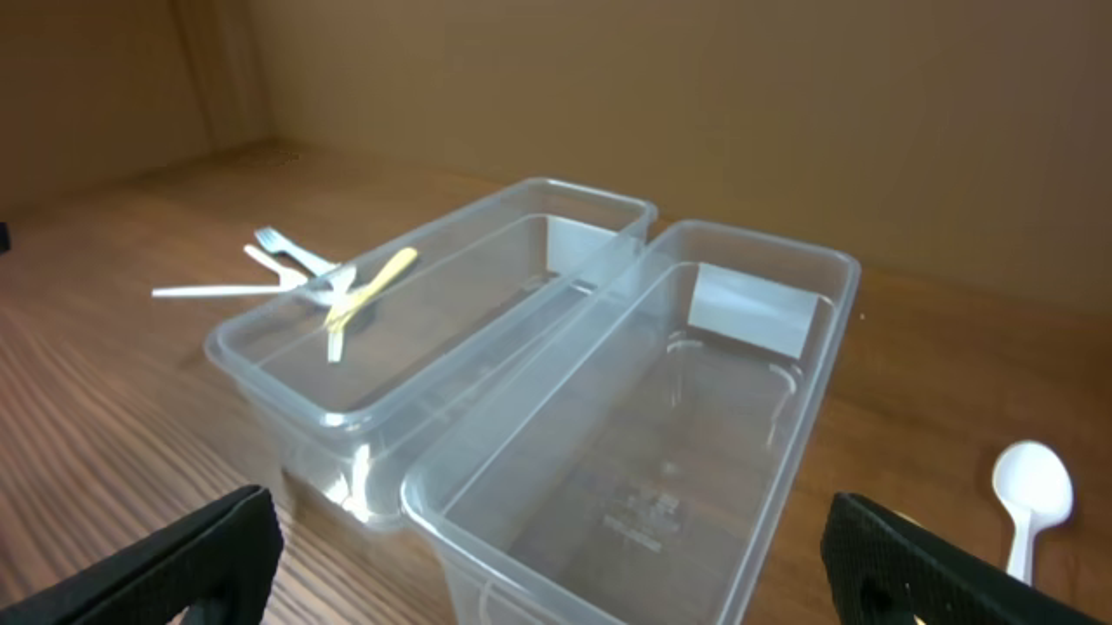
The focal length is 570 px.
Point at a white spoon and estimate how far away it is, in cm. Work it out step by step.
Location: (1032, 486)
Edge pixels: (1010, 515), (1070, 505)
Size in the image = sqrt((1070 - 1010)^2 + (515 - 505)^2) = 61 px
Actual size ≈ 3.2 cm
Distance = focal length * actual size / size in the image = 570 * 3.2 / 61 = 29.9 cm
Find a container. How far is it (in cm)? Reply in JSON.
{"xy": [593, 497], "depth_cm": 33.3}
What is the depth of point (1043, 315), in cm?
48.9
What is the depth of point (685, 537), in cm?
30.9
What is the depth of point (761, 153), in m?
0.581
